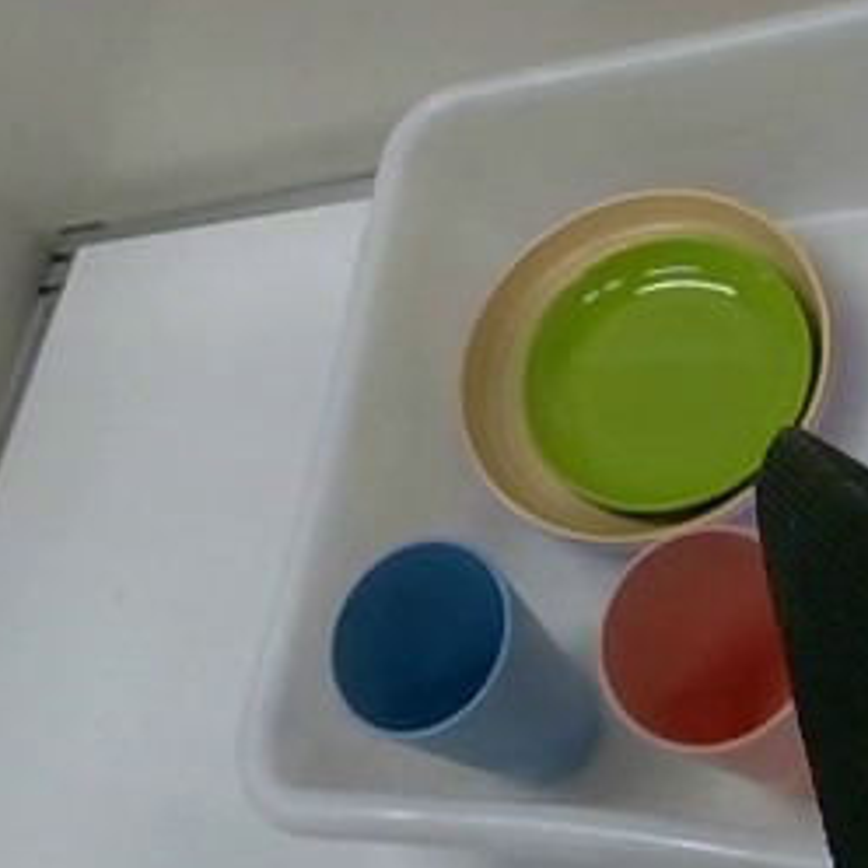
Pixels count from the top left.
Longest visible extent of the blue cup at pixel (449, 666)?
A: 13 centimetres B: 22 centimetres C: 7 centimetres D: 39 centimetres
A
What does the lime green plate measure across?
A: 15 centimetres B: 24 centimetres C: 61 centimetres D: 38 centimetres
A
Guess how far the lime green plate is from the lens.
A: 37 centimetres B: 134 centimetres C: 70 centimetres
C
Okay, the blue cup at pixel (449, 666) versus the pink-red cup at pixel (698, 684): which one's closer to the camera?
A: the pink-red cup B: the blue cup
A
